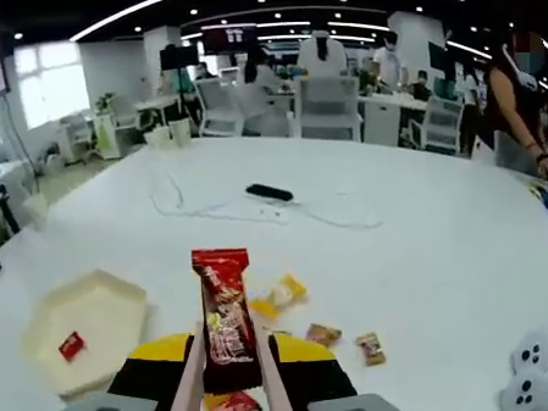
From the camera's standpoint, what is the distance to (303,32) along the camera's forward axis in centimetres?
527.9

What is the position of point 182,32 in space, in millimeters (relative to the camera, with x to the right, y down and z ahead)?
(-2100, -4442, 5164)

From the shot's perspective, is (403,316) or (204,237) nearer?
(403,316)

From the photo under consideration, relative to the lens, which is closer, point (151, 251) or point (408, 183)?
point (151, 251)

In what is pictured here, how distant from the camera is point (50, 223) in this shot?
0.518 metres

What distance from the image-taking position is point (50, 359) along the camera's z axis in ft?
0.668

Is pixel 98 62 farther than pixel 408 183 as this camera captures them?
Yes

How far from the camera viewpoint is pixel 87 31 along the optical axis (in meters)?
3.082

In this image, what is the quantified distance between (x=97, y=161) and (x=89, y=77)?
219.2cm

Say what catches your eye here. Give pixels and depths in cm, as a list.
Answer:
- white table (448,267): 37.8 cm
- red snack packet (225,322): 12.1 cm
- cream hexagonal container (88,328): 26.5 cm

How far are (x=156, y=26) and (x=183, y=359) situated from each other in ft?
22.508

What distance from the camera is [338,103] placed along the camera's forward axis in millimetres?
1707

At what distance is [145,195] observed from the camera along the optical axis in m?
0.635

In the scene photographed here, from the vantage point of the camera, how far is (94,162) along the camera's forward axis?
3461 mm

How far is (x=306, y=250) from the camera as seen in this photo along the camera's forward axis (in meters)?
0.436

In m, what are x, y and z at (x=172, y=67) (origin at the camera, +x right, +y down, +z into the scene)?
(-1.455, -2.137, 3.319)

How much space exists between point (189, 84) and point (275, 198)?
3.818 metres

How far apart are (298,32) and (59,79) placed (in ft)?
17.761
